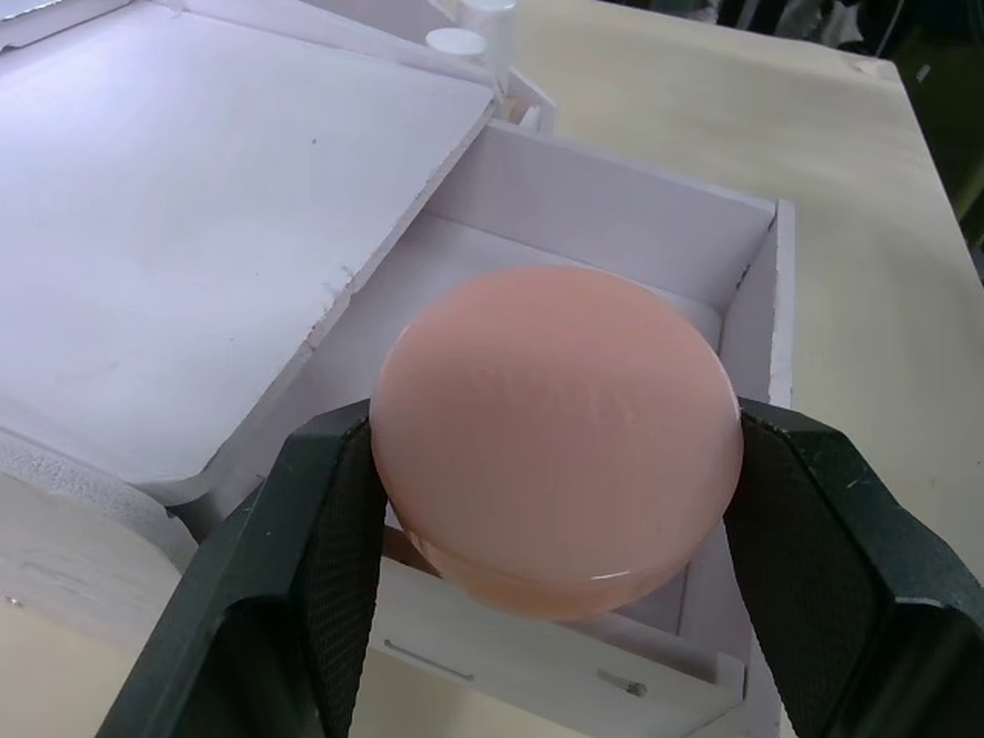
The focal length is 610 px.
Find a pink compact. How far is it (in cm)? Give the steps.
Position in the image: (555, 434)
Opposite edges: (468, 281), (646, 594)
Apparent span = sqrt((646 - 468)^2 + (594 - 281)^2) = 360 px
True span: about 5.6 cm
Depth = focal length * true span / apparent span = 610 * 5.6 / 360 = 9.5 cm
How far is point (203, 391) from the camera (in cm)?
10.3
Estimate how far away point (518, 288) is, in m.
0.103
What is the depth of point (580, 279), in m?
0.104
